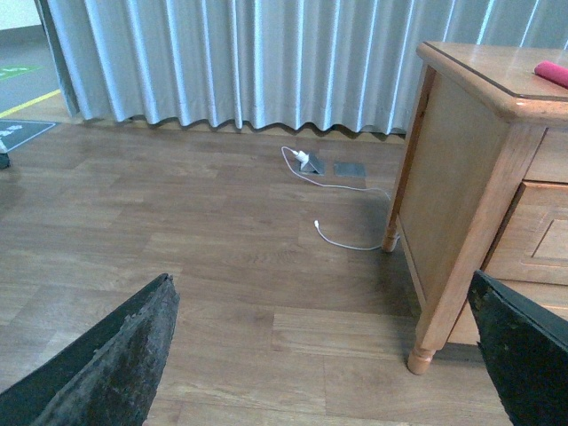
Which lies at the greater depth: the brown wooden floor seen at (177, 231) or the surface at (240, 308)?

the brown wooden floor seen at (177, 231)

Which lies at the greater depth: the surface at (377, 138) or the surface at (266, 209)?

the surface at (377, 138)

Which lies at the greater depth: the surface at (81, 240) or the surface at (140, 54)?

the surface at (140, 54)

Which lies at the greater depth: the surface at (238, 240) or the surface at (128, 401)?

the surface at (238, 240)

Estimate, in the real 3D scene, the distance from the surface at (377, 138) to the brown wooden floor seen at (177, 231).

113.6 cm

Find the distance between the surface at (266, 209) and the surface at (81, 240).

54.9 cm

